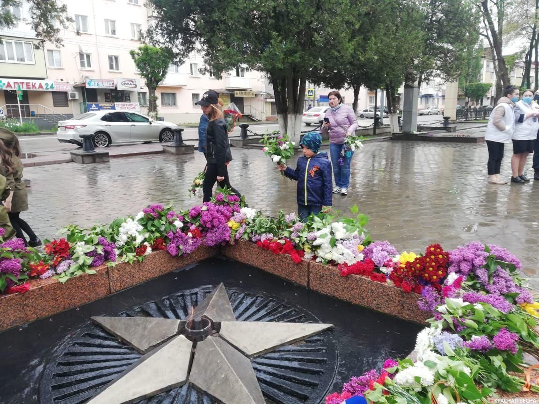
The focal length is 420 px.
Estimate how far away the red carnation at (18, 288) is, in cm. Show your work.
Endpoints: (6, 292), (30, 286)
True size ≈ 18.9 cm
Size in pixels = √((30 - 6)² + (292 - 286)²) = 25 px
Depth = focal length × true size / size in pixels = 420 × 18.9 / 25 = 317.5 cm
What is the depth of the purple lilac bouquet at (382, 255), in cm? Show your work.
Endpoints: (365, 258), (386, 241)
True size ≈ 22.9 cm
Size in pixels = √((386 - 365)² + (258 - 241)²) = 27 px
Depth = focal length × true size / size in pixels = 420 × 22.9 / 27 = 356.2 cm
